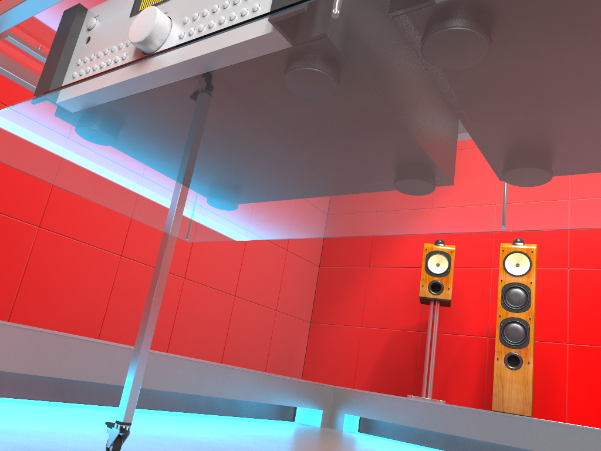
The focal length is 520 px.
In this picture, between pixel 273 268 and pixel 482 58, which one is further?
pixel 273 268

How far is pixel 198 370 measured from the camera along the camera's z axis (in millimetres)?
2359

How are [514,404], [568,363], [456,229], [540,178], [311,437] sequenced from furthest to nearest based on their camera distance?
[568,363]
[514,404]
[311,437]
[456,229]
[540,178]

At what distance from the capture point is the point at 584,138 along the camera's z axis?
0.50 metres

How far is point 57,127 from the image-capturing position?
2.25ft

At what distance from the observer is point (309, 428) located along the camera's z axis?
293cm

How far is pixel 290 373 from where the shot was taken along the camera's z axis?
4.23m

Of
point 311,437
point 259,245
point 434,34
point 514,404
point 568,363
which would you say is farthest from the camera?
point 259,245

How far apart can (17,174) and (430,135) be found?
98.3 inches

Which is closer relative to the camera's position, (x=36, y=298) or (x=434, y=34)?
(x=434, y=34)

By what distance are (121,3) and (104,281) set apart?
2.47m

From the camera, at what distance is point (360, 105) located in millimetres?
513

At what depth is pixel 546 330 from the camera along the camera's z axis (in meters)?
3.44

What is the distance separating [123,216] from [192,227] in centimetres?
211

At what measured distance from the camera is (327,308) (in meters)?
4.45

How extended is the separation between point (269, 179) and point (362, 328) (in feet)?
11.9

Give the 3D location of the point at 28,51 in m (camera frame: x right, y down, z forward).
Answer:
(-0.46, -0.30, 0.89)

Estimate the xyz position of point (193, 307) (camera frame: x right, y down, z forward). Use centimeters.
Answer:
(-70, 54, 341)

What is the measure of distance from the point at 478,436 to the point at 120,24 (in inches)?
108

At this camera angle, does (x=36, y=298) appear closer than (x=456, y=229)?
No

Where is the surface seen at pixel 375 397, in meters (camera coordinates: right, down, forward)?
(0.45, 1.03, 3.11)

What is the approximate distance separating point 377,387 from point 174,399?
1.93 metres

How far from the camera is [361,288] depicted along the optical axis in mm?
4335
